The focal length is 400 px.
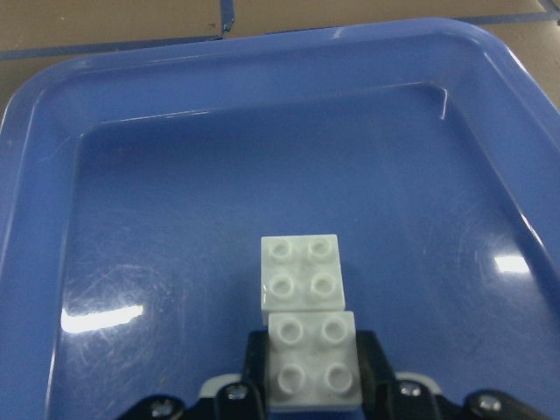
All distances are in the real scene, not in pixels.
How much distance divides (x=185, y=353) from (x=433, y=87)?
8.07 inches

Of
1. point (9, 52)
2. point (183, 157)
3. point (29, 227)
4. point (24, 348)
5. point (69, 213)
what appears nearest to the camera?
point (24, 348)

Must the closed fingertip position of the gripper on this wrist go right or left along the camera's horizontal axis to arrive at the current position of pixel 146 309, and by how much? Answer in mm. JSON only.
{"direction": "left", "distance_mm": 70}

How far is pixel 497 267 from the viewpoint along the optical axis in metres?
0.181

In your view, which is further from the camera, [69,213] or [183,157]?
[183,157]

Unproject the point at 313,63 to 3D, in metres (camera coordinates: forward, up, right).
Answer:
(0.230, 0.082, 0.016)

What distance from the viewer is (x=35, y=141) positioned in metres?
0.192

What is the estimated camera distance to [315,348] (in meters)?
0.142

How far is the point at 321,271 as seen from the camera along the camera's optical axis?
0.159 metres

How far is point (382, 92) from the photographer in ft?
0.807

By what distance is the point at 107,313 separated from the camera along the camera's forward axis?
6.73 inches

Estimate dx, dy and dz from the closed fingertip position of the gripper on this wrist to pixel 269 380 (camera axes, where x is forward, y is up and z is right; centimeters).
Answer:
(-2.5, 0.2, -1.6)

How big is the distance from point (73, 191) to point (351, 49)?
167 millimetres

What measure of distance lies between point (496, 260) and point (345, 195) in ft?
0.246

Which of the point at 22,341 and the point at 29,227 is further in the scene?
the point at 29,227

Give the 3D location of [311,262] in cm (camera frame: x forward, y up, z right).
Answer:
(16.1, -2.2, 1.1)

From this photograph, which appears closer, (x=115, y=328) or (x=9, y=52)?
(x=115, y=328)

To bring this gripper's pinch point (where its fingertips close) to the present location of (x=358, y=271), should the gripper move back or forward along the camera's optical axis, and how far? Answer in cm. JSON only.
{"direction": "forward", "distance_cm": 2.1}

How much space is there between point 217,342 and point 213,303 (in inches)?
0.67

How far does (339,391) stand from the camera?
0.430 ft

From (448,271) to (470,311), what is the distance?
1.9 cm

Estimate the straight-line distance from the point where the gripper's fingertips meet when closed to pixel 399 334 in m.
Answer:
0.037

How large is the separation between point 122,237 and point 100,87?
8.7 centimetres

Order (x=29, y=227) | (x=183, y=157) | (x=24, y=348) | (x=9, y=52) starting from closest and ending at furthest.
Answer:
(x=24, y=348)
(x=29, y=227)
(x=183, y=157)
(x=9, y=52)

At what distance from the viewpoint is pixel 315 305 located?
0.496 ft

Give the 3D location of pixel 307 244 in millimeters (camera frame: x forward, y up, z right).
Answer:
(165, -15, 9)

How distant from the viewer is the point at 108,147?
223mm
